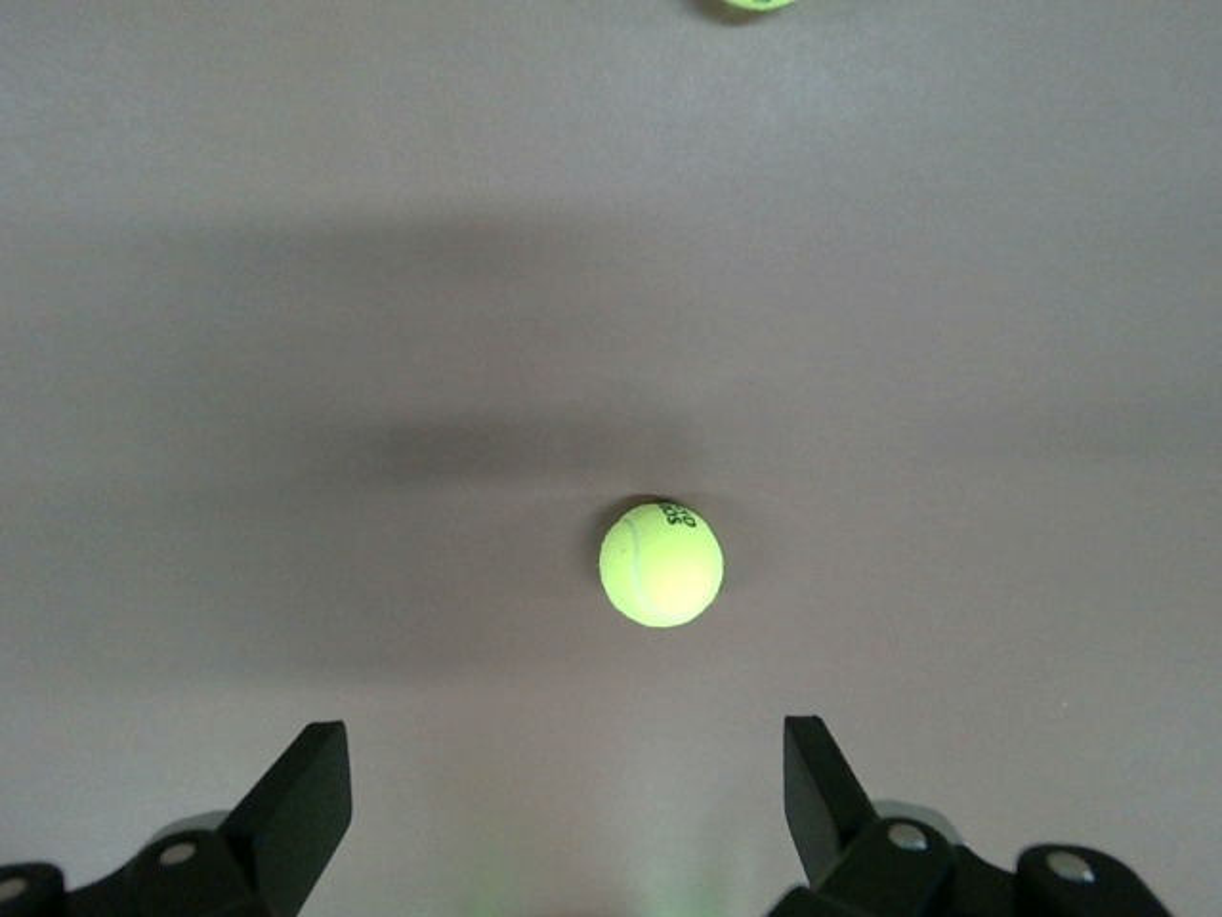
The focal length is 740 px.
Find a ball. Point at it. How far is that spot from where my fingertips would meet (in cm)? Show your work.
Where the fingertips would meet: pixel (567, 730), depth: about 16.4 cm
Ball: pixel (663, 562), depth: about 38.2 cm
Ahead = object depth - fingertip depth = 38.2 - 16.4 = 21.8 cm
Right of the fingertips: about 3.5 cm
Down from the fingertips: about -0.8 cm
Straight-line distance = sqrt(ahead^2 + right^2 + down^2) = sqrt(21.8^2 + 3.5^2 + (-0.8)^2) = 22.1 cm
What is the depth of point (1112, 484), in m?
0.427
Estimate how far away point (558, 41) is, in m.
0.336
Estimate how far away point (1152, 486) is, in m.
0.428
